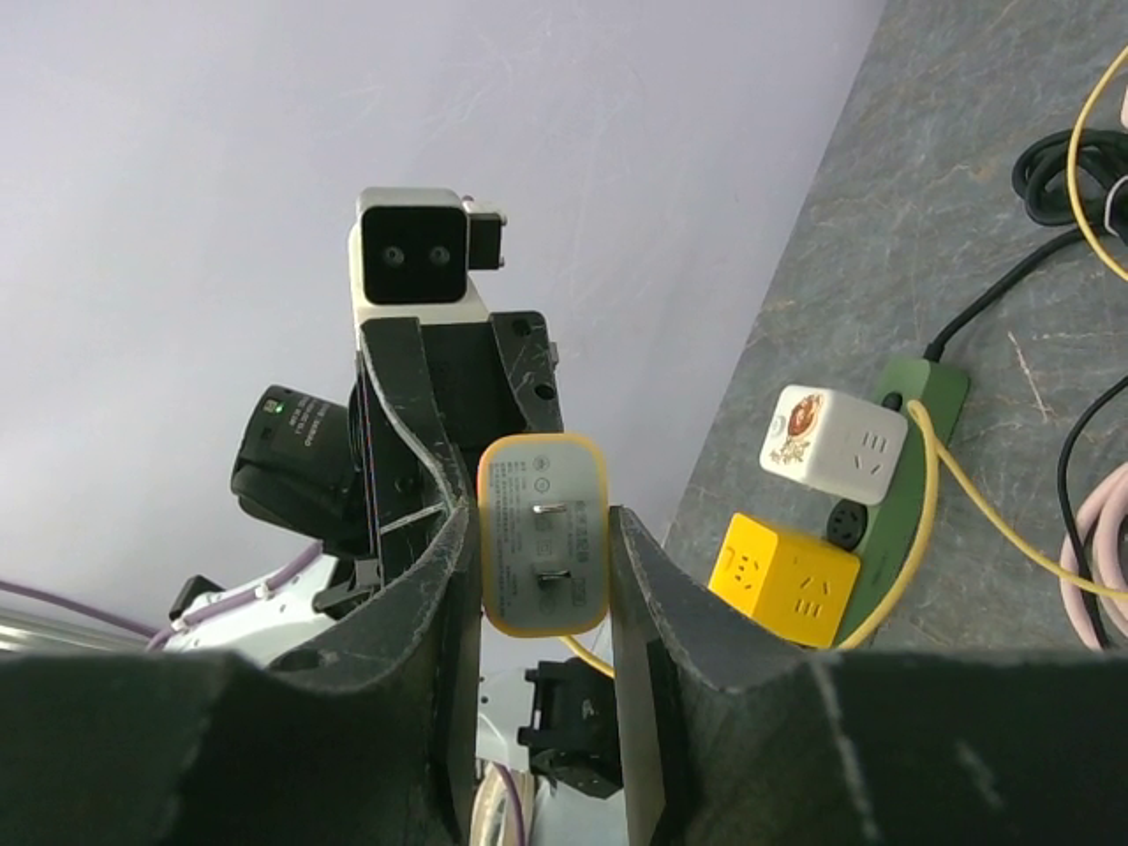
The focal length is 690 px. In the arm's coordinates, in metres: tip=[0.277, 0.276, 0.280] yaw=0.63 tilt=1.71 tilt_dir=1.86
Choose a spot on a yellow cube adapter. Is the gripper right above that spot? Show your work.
Yellow cube adapter: pixel (785, 575)
Where the gripper would land: right of the picture
Error right in the picture ≈ -0.111 m
Error up in the picture ≈ 0.185 m
Picture right, in the arm's axes = (cos(yaw), sin(yaw)) = (cos(0.63), sin(0.63)) = (0.808, 0.589)
Picture up, in the arm's axes = (-sin(yaw), cos(yaw)) = (-0.589, 0.808)
Move = error right · picture right + error up · picture up = -0.111 · (0.808, 0.589) + 0.185 · (-0.589, 0.808) = (-0.199, 0.084) m
New position = tip + move = (0.277, 0.276) + (-0.199, 0.084) = (0.078, 0.360) m
Length of the move = √((-0.199)² + 0.084²) = 0.216 m
Lined up (within 0.02 m)? 0.216 ≥ 0.02, so no
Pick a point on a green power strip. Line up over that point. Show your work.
Green power strip: pixel (903, 462)
Where the gripper would land: right of the picture
Error right in the picture ≈ -0.034 m
Error up in the picture ≈ 0.223 m
Picture right, in the arm's axes = (cos(yaw), sin(yaw)) = (cos(0.63), sin(0.63)) = (0.808, 0.589)
Picture up, in the arm's axes = (-sin(yaw), cos(yaw)) = (-0.589, 0.808)
Move = error right · picture right + error up · picture up = -0.034 · (0.808, 0.589) + 0.223 · (-0.589, 0.808) = (-0.159, 0.160) m
New position = tip + move = (0.277, 0.276) + (-0.159, 0.160) = (0.118, 0.436) m
Length of the move = √((-0.159)² + 0.160²) = 0.226 m
Lined up before the move (within 0.02 m)? 0.226 ≥ 0.02, so no
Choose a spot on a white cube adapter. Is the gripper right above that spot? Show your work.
White cube adapter: pixel (832, 446)
Where the gripper would land: right of the picture
Error right in the picture ≈ -0.038 m
Error up in the picture ≈ 0.215 m
Picture right, in the arm's axes = (cos(yaw), sin(yaw)) = (cos(0.63), sin(0.63)) = (0.808, 0.589)
Picture up, in the arm's axes = (-sin(yaw), cos(yaw)) = (-0.589, 0.808)
Move = error right · picture right + error up · picture up = -0.038 · (0.808, 0.589) + 0.215 · (-0.589, 0.808) = (-0.157, 0.151) m
New position = tip + move = (0.277, 0.276) + (-0.157, 0.151) = (0.120, 0.427) m
Length of the move = √((-0.157)² + 0.151²) = 0.218 m
Lined up (within 0.02 m)? 0.218 ≥ 0.02, so no
